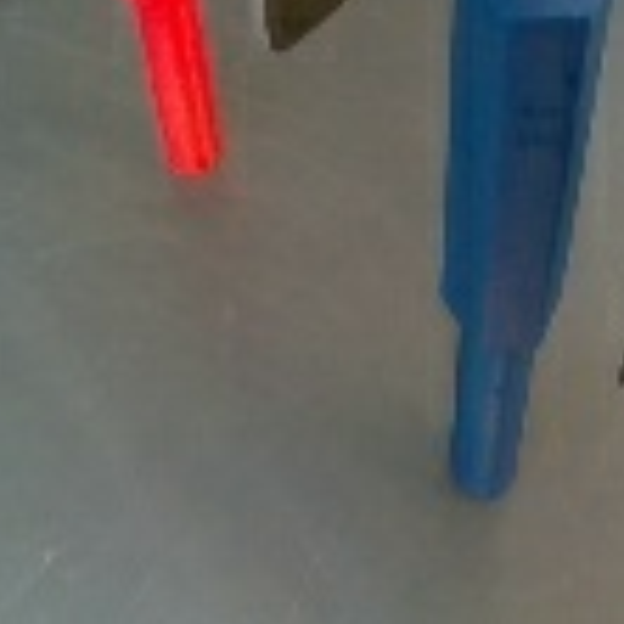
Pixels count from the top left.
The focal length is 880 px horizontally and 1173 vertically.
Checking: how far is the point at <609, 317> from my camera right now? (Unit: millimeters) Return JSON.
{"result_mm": 211}

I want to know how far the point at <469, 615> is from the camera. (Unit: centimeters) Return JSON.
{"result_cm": 17.9}

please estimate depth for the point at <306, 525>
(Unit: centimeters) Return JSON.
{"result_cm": 19.2}

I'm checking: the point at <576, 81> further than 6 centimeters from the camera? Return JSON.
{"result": true}

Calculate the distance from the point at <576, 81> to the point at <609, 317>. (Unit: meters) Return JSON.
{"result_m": 0.104}

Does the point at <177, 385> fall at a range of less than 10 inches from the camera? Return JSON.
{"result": true}

